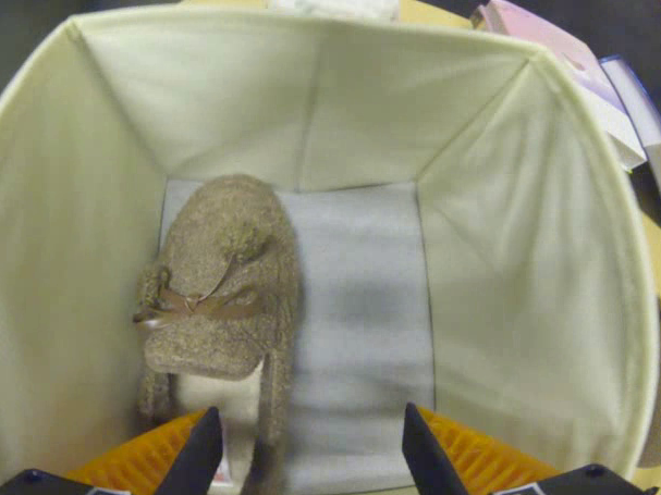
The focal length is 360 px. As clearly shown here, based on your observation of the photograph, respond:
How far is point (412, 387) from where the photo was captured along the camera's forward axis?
0.655ft

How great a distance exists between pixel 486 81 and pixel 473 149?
0.050 meters

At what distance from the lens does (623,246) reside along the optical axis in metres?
0.096

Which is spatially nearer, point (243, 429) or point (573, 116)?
point (573, 116)

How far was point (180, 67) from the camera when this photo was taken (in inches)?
4.99

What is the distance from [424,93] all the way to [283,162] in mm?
96

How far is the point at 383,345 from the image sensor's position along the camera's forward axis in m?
0.207

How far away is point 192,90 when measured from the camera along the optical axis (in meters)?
0.142

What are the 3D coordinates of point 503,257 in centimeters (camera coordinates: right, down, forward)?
(8.5, 0.4, 16.2)

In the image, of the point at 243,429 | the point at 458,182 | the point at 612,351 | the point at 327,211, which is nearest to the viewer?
the point at 612,351

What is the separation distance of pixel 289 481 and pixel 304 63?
24.7 centimetres

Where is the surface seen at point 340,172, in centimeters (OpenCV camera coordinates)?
(0.6, -5.4, 22.0)

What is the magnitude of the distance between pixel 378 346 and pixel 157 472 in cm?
15.2

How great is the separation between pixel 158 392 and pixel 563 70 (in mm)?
268

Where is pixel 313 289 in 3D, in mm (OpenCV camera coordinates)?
(-10, 29, 211)

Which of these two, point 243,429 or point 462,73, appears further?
point 243,429

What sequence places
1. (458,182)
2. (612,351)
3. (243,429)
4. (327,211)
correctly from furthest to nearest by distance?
(327,211) > (458,182) > (243,429) > (612,351)

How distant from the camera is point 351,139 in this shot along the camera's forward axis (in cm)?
18.9

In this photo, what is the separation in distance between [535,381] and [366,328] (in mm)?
106

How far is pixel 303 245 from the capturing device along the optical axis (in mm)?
219

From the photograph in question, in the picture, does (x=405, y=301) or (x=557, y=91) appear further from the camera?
(x=405, y=301)

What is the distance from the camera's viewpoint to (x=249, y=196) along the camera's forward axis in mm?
208

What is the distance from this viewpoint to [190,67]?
12.7 centimetres
